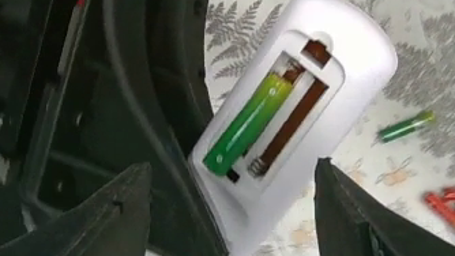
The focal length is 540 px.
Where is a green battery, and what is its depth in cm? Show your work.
Position in the image: (254, 119)
Edge pixels: (212, 172), (294, 64)
Size in pixels = √((294 − 212)² + (172 − 64)²) = 136 px
Real size ≈ 5.2 cm
Distance from the camera = focal length × real size / size in pixels = 540 × 5.2 / 136 = 20.6 cm
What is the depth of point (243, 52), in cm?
44.9
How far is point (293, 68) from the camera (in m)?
0.189
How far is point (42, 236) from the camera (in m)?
0.093
